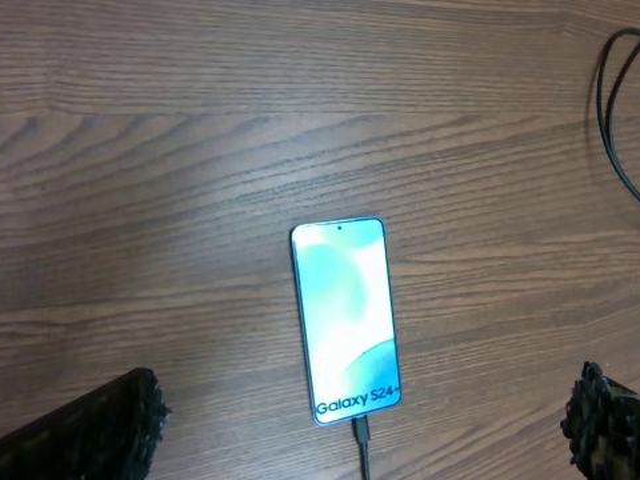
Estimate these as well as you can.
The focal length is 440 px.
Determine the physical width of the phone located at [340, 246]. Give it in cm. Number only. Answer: 7.4
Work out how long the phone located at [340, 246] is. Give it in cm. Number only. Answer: 15.7
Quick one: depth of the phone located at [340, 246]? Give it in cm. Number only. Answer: 33.8
